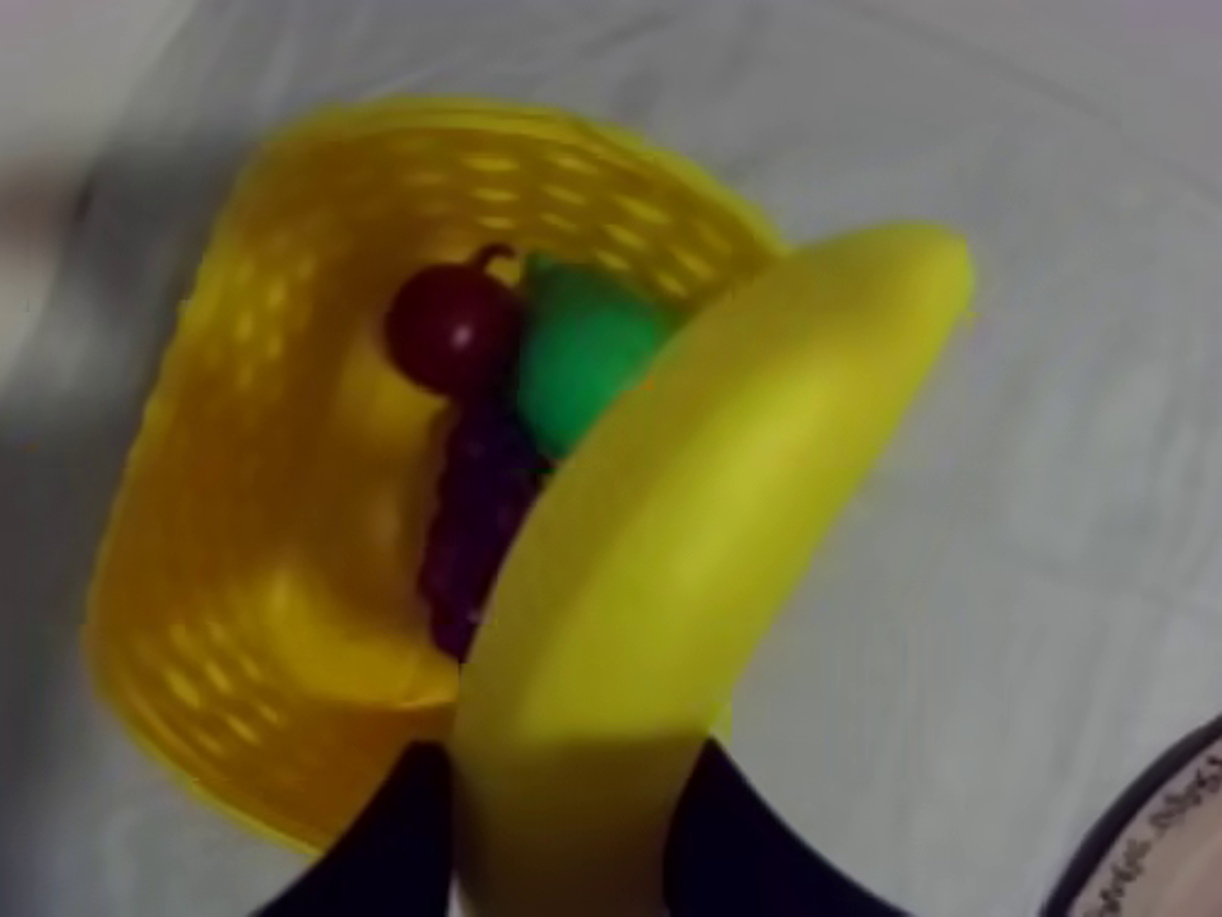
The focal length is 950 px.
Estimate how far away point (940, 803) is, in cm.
37.4
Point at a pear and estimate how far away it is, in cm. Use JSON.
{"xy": [589, 357], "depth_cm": 30.6}
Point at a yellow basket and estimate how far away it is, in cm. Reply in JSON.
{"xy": [215, 588], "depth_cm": 30.8}
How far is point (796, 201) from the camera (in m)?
0.385
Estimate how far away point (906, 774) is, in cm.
37.5
